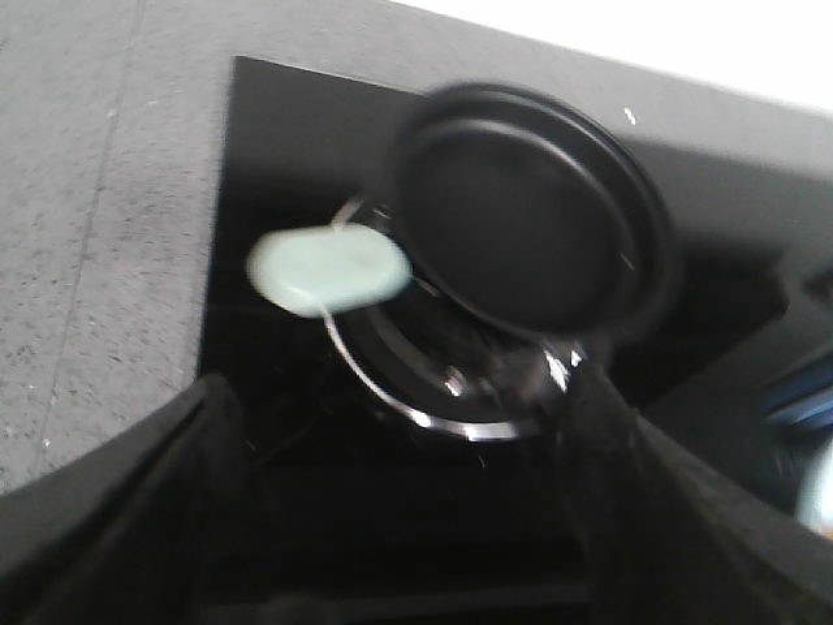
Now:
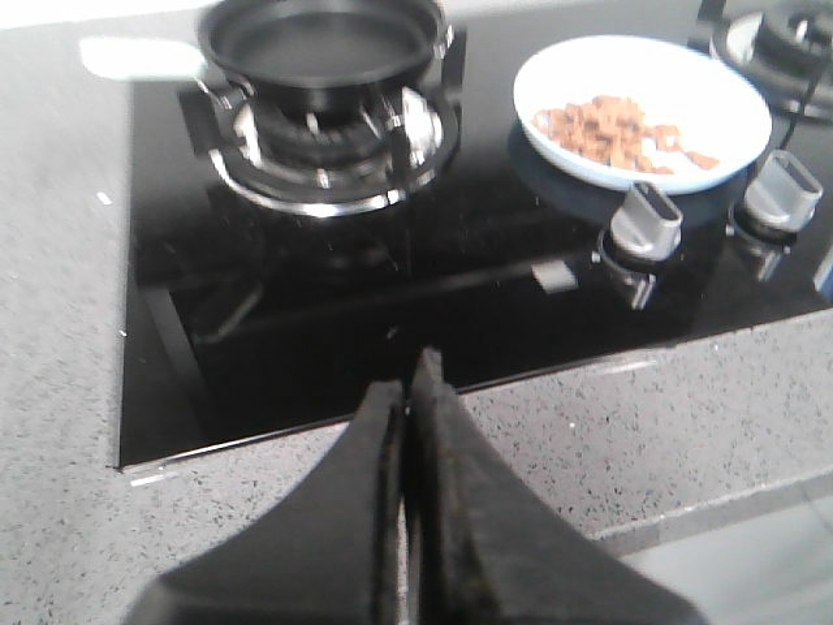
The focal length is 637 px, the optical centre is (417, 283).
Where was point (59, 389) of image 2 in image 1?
out of view
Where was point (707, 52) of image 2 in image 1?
out of view
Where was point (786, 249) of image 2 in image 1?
out of view
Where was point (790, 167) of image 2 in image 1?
out of view
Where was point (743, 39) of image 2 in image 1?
out of view
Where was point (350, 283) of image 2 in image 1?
[460, 563]
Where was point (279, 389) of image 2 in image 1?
out of view
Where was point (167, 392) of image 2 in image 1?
out of view
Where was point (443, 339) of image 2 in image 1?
out of view
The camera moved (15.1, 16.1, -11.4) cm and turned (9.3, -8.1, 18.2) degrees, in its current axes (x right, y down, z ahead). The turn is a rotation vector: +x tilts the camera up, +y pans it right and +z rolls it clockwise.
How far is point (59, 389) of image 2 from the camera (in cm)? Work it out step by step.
In image 1: out of view, so can't triangulate
Depth ≈ 34.0 cm
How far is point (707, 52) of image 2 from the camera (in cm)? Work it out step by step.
In image 1: out of view, so can't triangulate
Depth ≈ 58.7 cm
